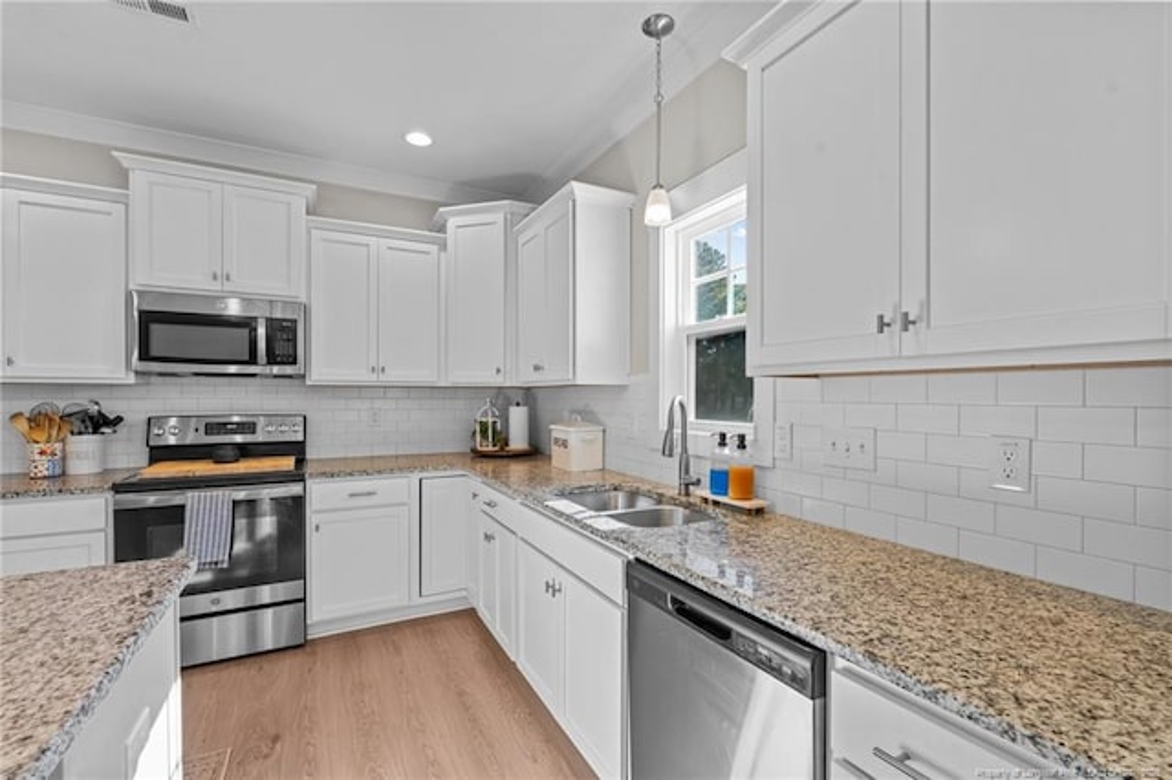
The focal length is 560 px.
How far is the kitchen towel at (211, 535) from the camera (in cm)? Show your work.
Opposite edges: (209, 491), (206, 569)
Physical span ≈ 36.9 cm
Span in pixels = √((209 - 206)² + (569 - 491)²) = 78 px
Depth = focal length × physical span / span in pixels = 560 × 36.9 / 78 = 264.9 cm
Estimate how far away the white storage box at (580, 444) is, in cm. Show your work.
Opposite edges: (549, 447), (604, 447)
Physical span ≈ 28.9 cm
Span in pixels = 604 - 549 = 55 px
Depth = focal length × physical span / span in pixels = 560 × 28.9 / 55 = 294.3 cm
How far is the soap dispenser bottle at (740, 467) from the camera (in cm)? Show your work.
Opposite edges: (742, 433), (741, 501)
Physical span ≈ 24.4 cm
Span in pixels = √((742 - 741)² + (501 - 433)²) = 68 px
Depth = focal length × physical span / span in pixels = 560 × 24.4 / 68 = 200.9 cm
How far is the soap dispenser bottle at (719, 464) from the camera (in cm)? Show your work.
Opposite edges: (720, 431), (717, 497)
Physical span ≈ 24.7 cm
Span in pixels = √((720 - 717)² + (497 - 431)²) = 66 px
Depth = focal length × physical span / span in pixels = 560 × 24.7 / 66 = 209.6 cm
